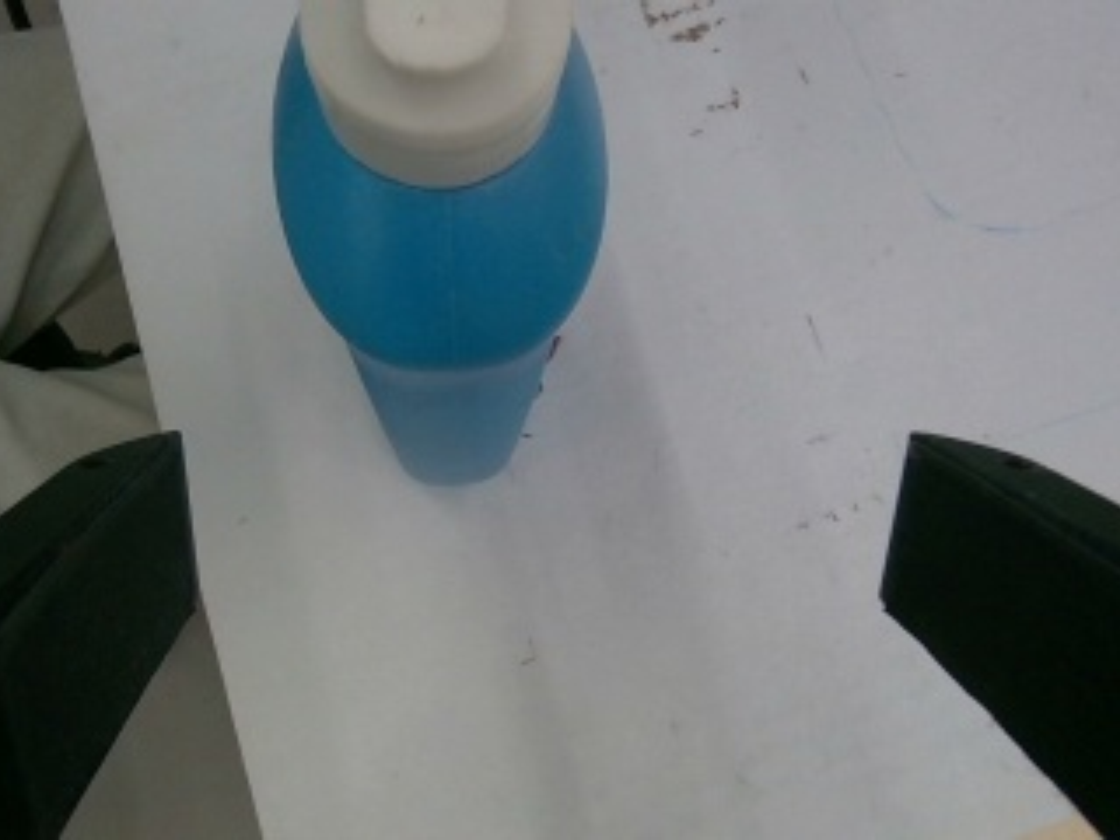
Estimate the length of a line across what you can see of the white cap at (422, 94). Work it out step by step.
True span ≈ 2.7 cm
Edge pixels: (320, 94), (554, 94)
Apparent span = 554 - 320 = 234 px
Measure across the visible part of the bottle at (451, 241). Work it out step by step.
True span ≈ 4.7 cm
Edge pixels: (288, 241), (600, 241)
Apparent span = 600 - 288 = 312 px
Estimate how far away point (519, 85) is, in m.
0.084
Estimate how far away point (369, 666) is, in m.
0.259
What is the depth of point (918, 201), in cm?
29.3
